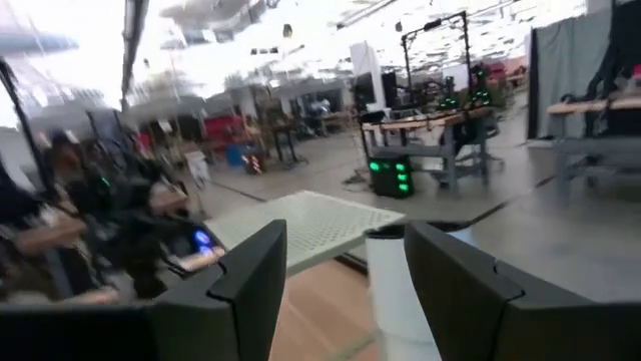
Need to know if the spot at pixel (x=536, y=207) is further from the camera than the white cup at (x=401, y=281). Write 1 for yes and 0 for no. 1
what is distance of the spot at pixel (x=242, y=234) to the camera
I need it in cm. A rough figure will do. Around 52 cm.
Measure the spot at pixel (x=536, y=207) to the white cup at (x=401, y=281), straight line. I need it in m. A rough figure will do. Around 2.97 m, point to point.
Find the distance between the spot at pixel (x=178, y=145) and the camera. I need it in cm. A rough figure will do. 492 cm or so.
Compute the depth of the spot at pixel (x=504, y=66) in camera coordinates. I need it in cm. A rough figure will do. It's roughly 462 cm from the lens.
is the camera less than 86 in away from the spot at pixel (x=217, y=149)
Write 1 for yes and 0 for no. 0
